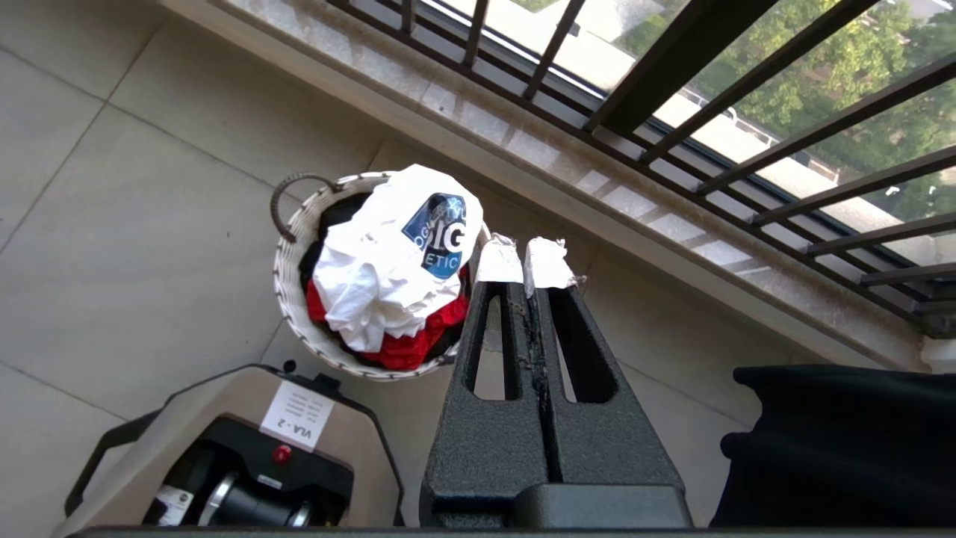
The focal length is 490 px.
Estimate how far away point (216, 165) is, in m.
1.196
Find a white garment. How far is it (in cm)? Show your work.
Position in the image: (396, 252)
Opposite edges: (328, 322), (469, 192)
Size in the image = sqrt((469 - 328)**2 + (322 - 192)**2) = 192 px
True size ~ 30.9 cm
Distance from the camera = focal length * true size / size in the image = 490 * 30.9 / 192 = 78.9 cm
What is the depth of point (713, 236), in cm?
104.5
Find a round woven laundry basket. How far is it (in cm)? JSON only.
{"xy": [300, 232], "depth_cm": 87.9}
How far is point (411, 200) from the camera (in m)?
0.768
